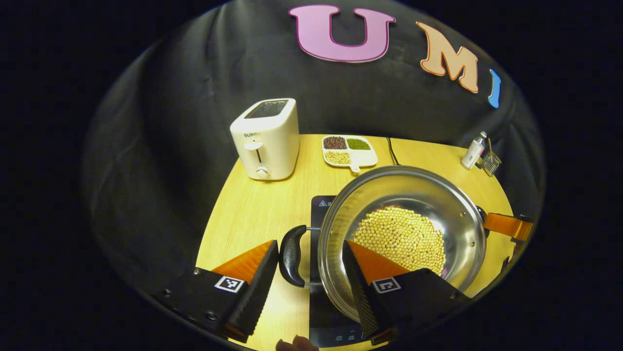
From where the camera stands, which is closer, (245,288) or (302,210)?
(245,288)

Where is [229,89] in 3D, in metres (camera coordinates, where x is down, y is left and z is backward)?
(-0.332, 0.274, -0.384)

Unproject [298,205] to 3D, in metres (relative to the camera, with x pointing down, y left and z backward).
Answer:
(0.065, 0.029, -0.320)

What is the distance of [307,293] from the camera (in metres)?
0.185

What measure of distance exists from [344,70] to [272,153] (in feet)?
1.121

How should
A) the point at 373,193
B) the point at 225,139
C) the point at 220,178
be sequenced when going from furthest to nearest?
the point at 220,178
the point at 225,139
the point at 373,193

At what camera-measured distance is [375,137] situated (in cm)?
51.9

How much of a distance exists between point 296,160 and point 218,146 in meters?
0.354

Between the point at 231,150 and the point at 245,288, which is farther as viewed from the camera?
the point at 231,150

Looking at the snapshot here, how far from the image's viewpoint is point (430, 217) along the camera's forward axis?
0.668 feet

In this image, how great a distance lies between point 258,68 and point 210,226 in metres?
0.503

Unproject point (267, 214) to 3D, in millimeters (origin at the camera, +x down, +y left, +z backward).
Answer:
(85, 90, -301)

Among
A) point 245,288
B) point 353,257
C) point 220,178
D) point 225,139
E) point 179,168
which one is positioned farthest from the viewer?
point 220,178

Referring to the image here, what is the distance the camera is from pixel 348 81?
36.7 centimetres

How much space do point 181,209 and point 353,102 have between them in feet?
2.452

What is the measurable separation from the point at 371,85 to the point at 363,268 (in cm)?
50.0

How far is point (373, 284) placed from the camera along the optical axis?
6.7 cm

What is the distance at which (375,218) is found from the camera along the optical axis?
22.0 cm

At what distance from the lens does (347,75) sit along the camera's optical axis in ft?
1.155

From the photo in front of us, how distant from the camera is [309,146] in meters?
0.471

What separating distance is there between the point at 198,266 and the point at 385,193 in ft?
1.248

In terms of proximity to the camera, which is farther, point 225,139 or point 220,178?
point 220,178

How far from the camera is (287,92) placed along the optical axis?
1.361 feet
